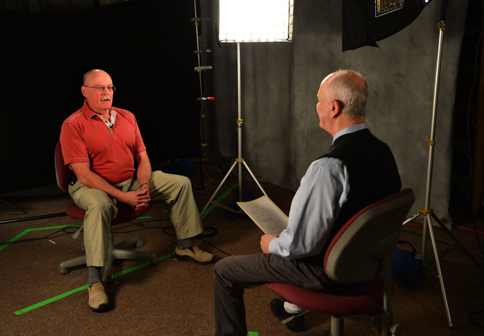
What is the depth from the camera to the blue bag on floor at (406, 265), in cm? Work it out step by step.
Edge pixels: (411, 246), (411, 288)
Physical span across the view: about 24.2 cm
Apparent span = 288 - 246 = 42 px
Focal length: about 410 px
Depth = focal length * physical span / apparent span = 410 * 24.2 / 42 = 236.2 cm
